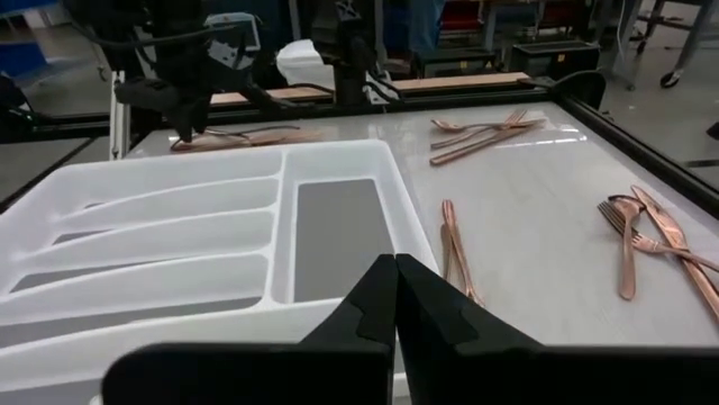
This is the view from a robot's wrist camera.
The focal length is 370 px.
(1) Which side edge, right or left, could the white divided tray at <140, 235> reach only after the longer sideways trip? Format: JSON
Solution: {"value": "right"}
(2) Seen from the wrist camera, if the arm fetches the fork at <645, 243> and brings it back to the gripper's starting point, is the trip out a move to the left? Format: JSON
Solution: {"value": "no"}
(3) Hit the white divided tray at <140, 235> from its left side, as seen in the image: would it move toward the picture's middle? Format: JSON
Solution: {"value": "yes"}
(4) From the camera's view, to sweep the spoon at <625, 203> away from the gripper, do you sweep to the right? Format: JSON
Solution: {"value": "yes"}
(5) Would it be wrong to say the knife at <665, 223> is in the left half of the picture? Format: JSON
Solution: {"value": "yes"}
